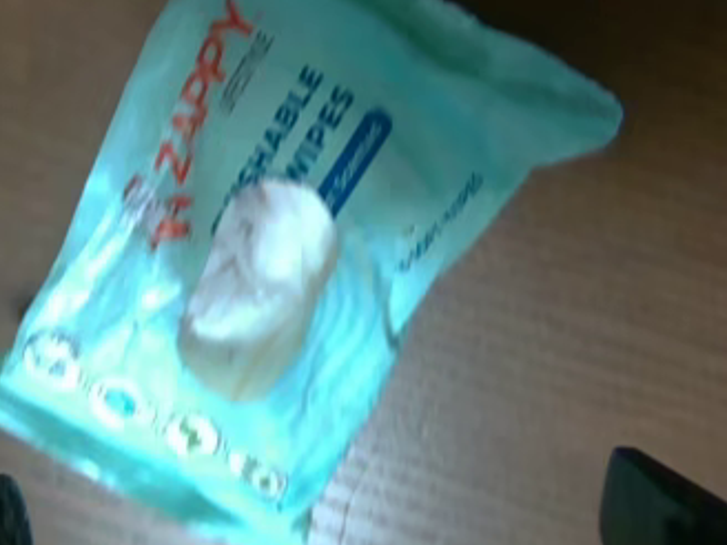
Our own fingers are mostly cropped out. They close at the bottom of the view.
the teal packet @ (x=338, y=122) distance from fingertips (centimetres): 6.2
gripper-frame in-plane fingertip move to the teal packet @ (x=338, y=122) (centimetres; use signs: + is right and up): [0.7, 4.4]
